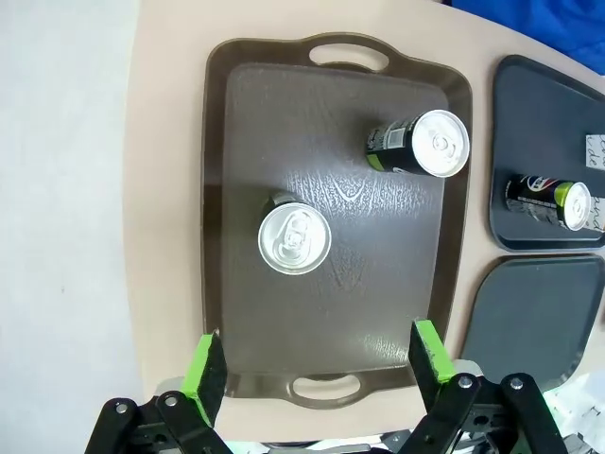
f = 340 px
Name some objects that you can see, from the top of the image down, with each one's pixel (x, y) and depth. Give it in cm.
1. brown serving tray: [297, 116], 33.7 cm
2. dark gray tray: [543, 116], 37.6 cm
3. black soda can: [436, 143], 24.1 cm
4. black soda can: [563, 203], 27.8 cm
5. dark gray tray: [536, 317], 44.0 cm

